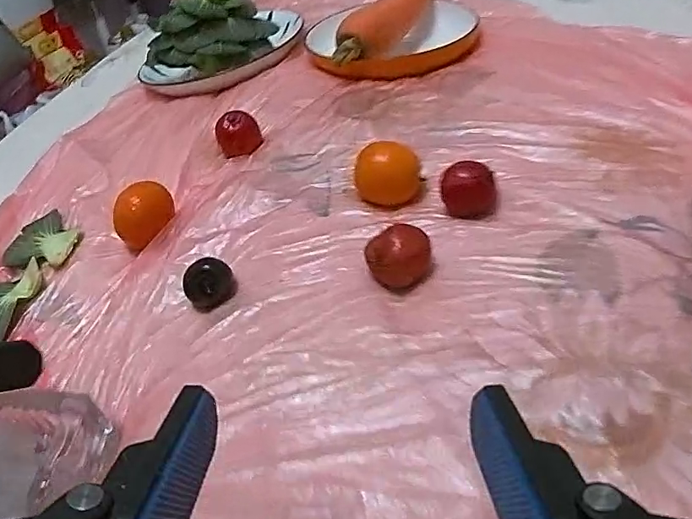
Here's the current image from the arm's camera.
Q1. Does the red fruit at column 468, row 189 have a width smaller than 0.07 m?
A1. yep

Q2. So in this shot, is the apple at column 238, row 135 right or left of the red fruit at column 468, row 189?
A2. left

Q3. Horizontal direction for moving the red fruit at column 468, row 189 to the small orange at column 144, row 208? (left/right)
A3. left

